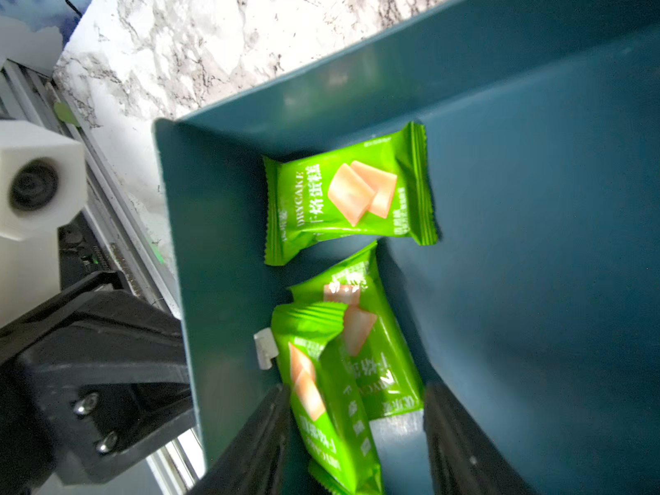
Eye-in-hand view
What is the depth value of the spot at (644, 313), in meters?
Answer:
The camera sees the spot at (644, 313) at a depth of 0.095m.
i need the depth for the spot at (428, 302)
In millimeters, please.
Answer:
The z-distance from the camera to the spot at (428, 302) is 128mm.
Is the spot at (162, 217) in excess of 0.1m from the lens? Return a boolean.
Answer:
True
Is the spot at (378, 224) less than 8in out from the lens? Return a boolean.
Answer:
True
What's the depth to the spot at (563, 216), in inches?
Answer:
The camera sees the spot at (563, 216) at a depth of 4.2in.
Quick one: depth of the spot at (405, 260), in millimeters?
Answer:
In this image, the depth of the spot at (405, 260) is roughly 132mm.
